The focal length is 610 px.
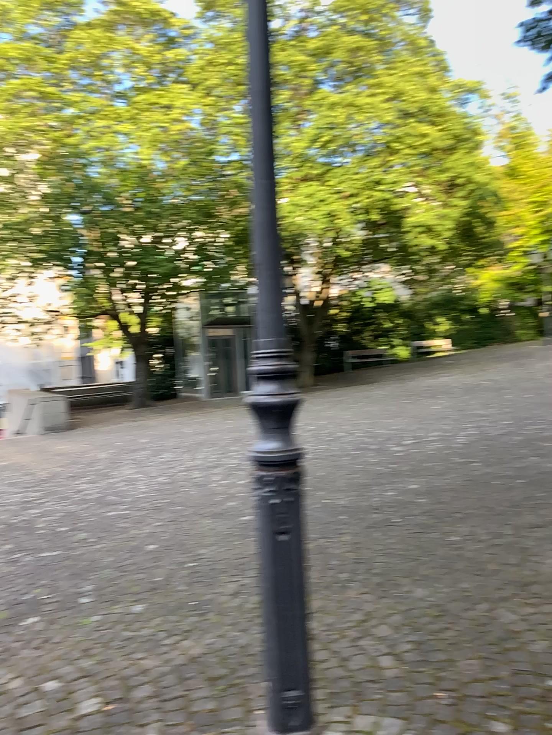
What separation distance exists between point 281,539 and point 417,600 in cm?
146

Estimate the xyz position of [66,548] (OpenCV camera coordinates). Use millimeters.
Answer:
(-1544, 1400, 4520)

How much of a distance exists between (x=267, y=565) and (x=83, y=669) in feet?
4.42

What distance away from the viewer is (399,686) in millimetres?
2361

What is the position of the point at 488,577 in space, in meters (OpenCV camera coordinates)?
(1.16, 1.18, 3.30)

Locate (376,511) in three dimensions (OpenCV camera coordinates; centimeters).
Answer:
(77, 115, 464)

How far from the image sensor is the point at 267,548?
423cm

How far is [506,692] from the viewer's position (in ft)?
7.38

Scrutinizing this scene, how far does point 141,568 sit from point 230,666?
1.53 metres

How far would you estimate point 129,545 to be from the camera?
14.7 ft

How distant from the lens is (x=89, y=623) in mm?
3297

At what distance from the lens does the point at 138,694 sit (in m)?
2.55

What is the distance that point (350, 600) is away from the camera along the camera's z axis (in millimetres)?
3197

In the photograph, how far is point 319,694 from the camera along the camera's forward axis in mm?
2330

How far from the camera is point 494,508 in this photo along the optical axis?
4.37 metres
